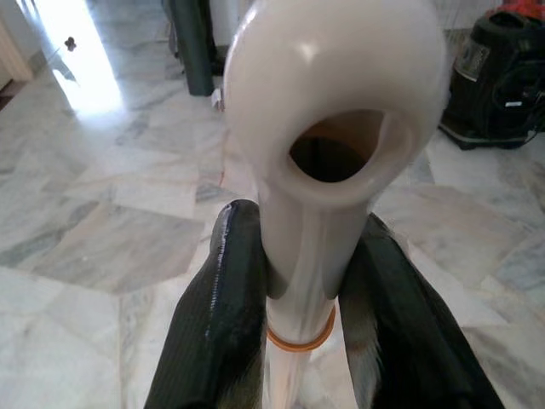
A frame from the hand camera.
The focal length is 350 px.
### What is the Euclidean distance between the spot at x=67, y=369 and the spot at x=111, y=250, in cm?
It's about 32.5 cm.

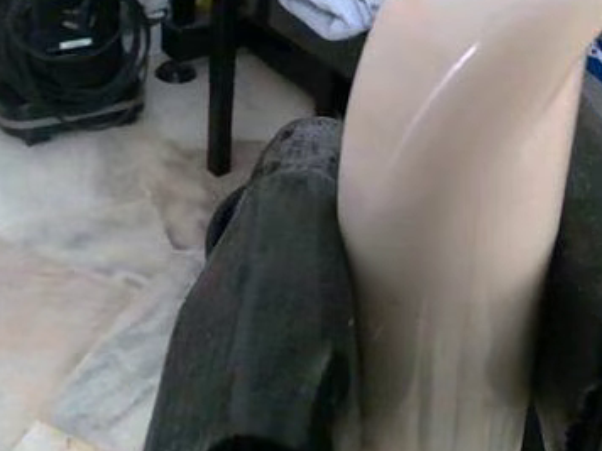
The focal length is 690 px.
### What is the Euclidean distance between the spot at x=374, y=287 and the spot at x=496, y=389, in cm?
It's about 1.9 cm.

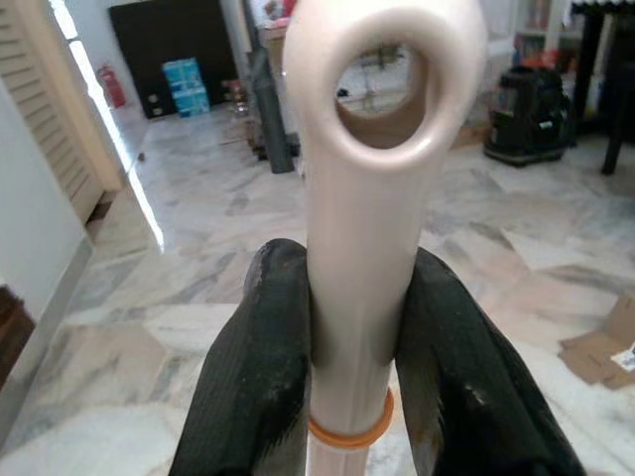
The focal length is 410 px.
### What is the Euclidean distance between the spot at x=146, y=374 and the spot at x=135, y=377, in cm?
It's about 3.1 cm.

